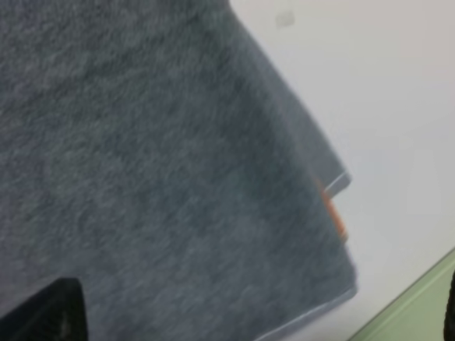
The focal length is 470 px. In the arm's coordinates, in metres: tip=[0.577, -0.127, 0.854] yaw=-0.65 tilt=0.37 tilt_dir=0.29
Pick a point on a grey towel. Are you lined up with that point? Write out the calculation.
Grey towel: pixel (156, 183)
Going straight down, the gripper lands at: (201, 231)
Gap right in the image ≈ -0.019 m
Gap up in the image ≈ 0.022 m
Image right, in the arm's axes = (cos(yaw), sin(yaw)) = (cos(-0.65), sin(-0.65)) = (0.796, -0.605)
Image up, in the arm's axes = (-sin(yaw), cos(yaw)) = (0.605, 0.796)
Move = gap right × image right + gap up × image up = -0.019 × (0.796, -0.605) + 0.022 × (0.605, 0.796) = (-0.002, 0.029) m
New position = tip + move = (0.577, -0.127) + (-0.002, 0.029) = (0.575, -0.098) m
Length of the move = √((-0.002)² + 0.029²) = 0.029 m
Lined up (within 0.02 m)? 0.029 ≥ 0.02, so no
